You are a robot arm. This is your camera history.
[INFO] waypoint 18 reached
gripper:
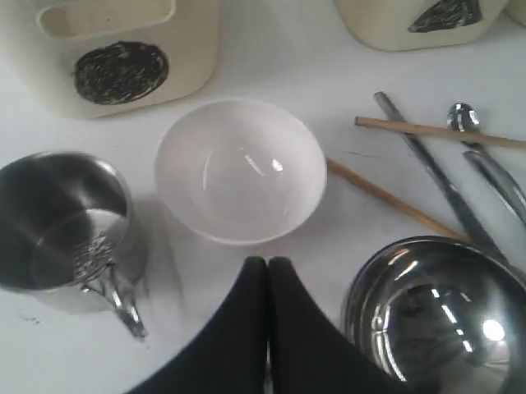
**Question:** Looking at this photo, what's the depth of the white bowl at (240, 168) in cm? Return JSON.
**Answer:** {"answer_cm": 33.0}

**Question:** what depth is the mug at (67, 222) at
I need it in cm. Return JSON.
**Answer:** {"answer_cm": 28.5}

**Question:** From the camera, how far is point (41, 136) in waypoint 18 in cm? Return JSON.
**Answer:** {"answer_cm": 32.7}

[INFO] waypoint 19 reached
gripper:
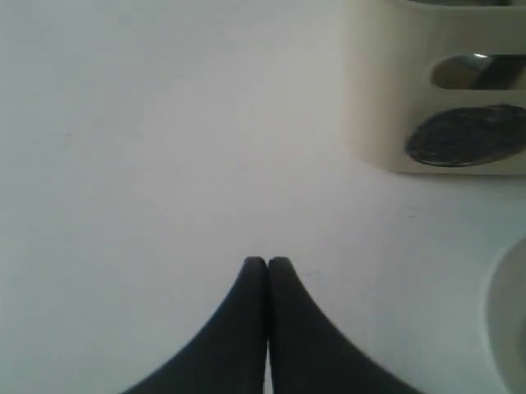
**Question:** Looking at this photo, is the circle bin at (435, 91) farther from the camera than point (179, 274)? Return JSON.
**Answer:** {"answer": false}

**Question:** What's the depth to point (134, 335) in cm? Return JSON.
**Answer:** {"answer_cm": 24.9}

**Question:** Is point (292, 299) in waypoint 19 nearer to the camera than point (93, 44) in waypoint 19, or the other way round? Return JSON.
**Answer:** {"answer": "point (292, 299) in waypoint 19"}

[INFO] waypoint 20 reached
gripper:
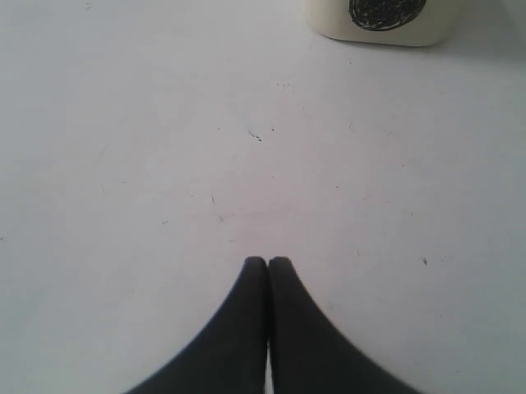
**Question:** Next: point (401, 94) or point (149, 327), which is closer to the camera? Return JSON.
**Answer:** {"answer": "point (149, 327)"}

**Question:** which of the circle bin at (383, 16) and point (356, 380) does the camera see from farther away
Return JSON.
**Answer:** {"answer": "circle bin at (383, 16)"}

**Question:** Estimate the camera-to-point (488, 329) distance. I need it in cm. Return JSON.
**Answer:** {"answer_cm": 22.3}

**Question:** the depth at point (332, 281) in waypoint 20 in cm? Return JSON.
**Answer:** {"answer_cm": 23.6}

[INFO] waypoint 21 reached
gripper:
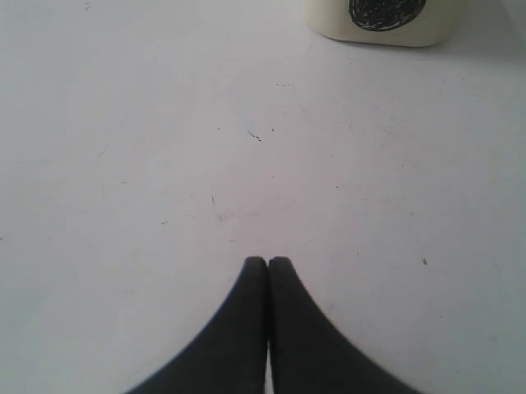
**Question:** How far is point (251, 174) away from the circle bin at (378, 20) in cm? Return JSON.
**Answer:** {"answer_cm": 20.7}

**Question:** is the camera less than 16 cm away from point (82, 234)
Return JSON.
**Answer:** {"answer": false}

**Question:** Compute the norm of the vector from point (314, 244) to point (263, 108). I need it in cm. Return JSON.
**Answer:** {"answer_cm": 13.4}

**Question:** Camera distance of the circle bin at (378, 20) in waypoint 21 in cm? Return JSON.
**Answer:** {"answer_cm": 37.8}

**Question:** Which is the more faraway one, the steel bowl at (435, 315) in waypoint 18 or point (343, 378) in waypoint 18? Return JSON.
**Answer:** {"answer": "steel bowl at (435, 315) in waypoint 18"}

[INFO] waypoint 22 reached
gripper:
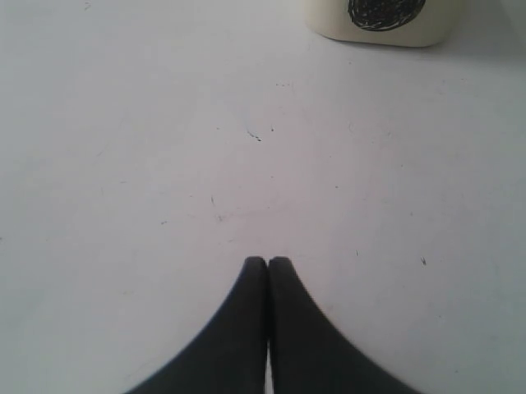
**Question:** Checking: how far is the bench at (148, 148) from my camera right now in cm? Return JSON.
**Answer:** {"answer_cm": 29.7}

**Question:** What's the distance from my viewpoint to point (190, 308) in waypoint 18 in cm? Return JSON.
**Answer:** {"answer_cm": 27.0}

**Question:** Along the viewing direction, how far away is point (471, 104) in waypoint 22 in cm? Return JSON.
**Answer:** {"answer_cm": 35.6}

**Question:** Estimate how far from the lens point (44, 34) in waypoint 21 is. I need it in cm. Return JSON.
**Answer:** {"answer_cm": 39.0}

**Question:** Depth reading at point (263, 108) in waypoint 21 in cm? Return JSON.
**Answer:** {"answer_cm": 33.5}

